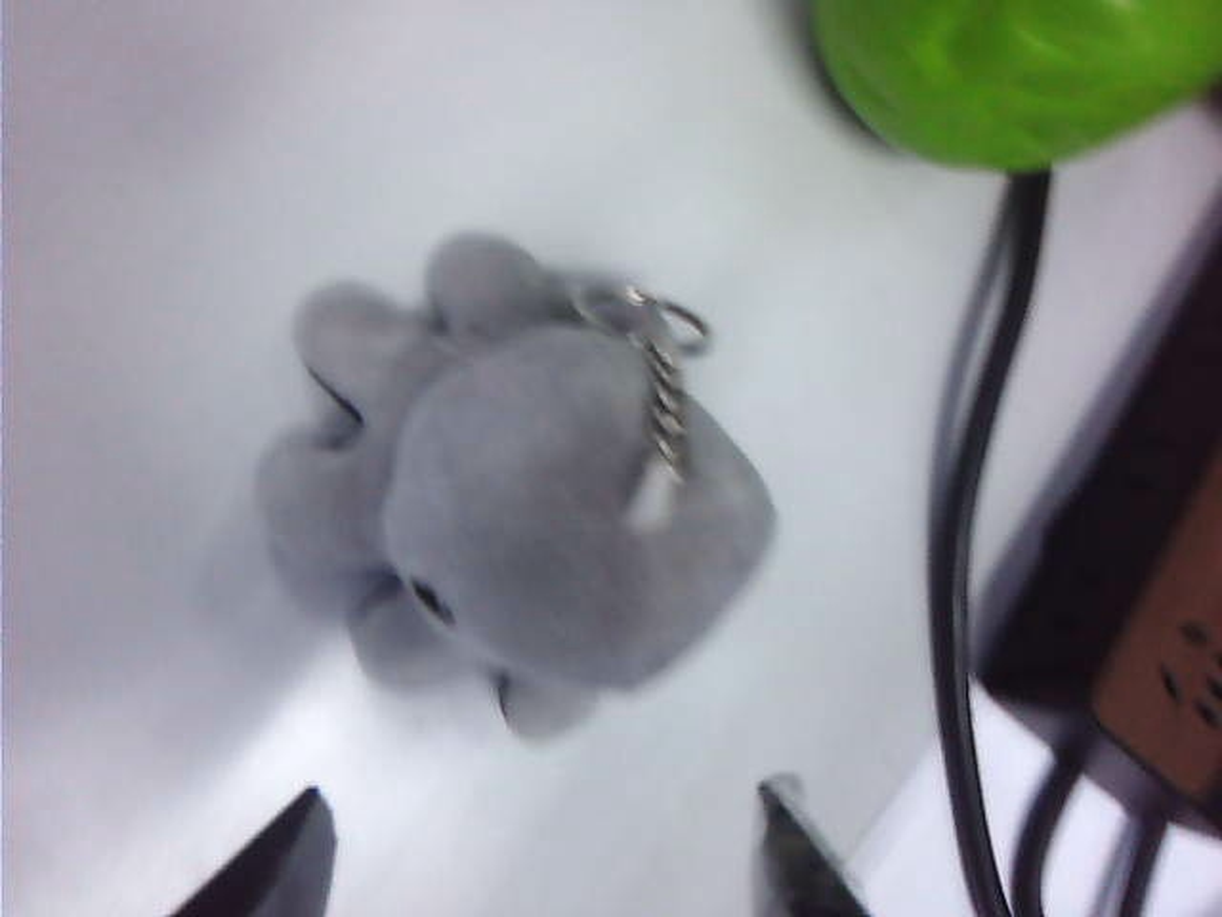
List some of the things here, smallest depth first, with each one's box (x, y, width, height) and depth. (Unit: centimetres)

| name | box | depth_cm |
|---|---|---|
| gray plush keychain | [258, 235, 515, 501] | 11.6 |
| green apple | [811, 0, 411, 170] | 15.4 |
| black power strip | [976, 231, 246, 602] | 20.0 |
| black cable | [928, 172, 122, 745] | 21.4 |
| black cable | [1010, 753, 71, 164] | 23.3 |
| black cable | [1117, 814, 50, 103] | 24.5 |

